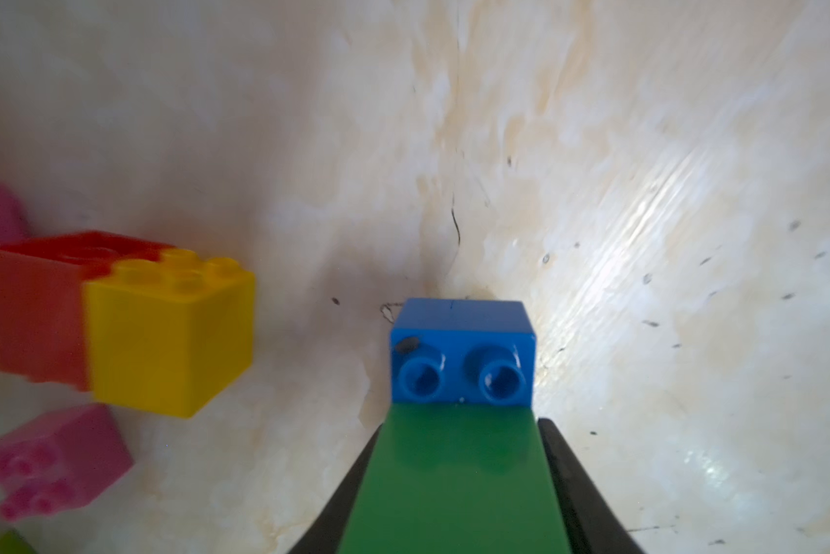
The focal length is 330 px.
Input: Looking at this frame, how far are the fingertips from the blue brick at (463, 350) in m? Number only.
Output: 0.033
